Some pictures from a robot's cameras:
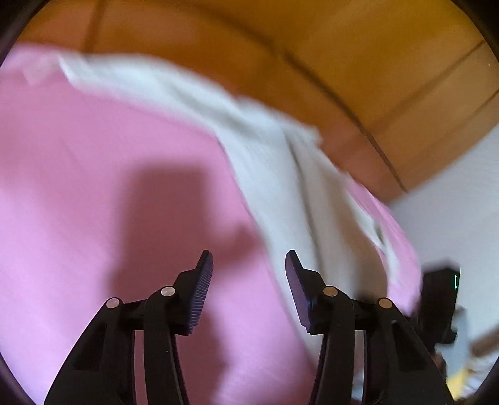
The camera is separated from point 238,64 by 335 millimeters.
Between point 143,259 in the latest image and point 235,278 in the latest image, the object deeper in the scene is point 235,278 in the latest image.
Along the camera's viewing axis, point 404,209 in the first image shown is 953 millimeters out.
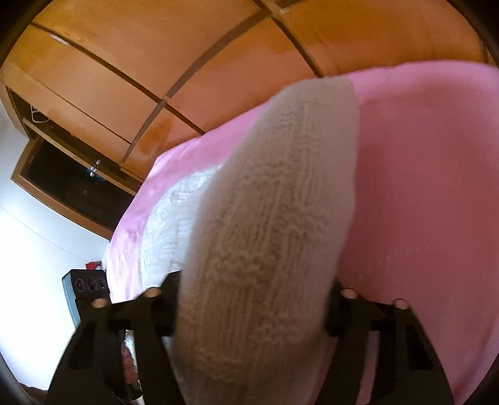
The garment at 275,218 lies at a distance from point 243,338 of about 49 millimeters.
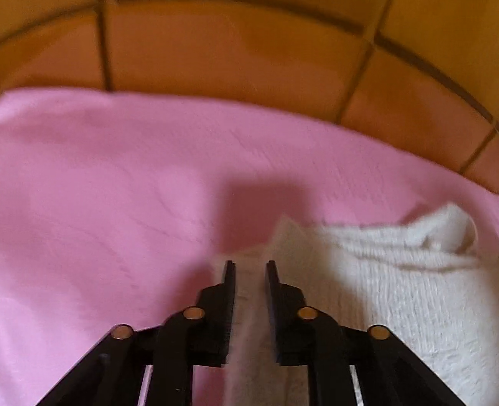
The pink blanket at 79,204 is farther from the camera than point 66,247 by 27 millimeters.
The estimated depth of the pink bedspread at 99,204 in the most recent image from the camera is 175 millimeters.
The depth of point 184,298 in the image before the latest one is 73 millimeters.
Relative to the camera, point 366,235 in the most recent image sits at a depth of 199 millimeters.
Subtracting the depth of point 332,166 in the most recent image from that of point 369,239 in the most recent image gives -83 millimeters.
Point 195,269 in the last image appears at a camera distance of 159 millimeters.
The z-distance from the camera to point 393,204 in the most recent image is 258 millimeters.
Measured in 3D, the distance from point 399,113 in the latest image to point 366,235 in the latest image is 262 millimeters.
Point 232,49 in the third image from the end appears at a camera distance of 300 millimeters.
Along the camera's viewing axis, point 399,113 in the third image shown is 319 millimeters out.
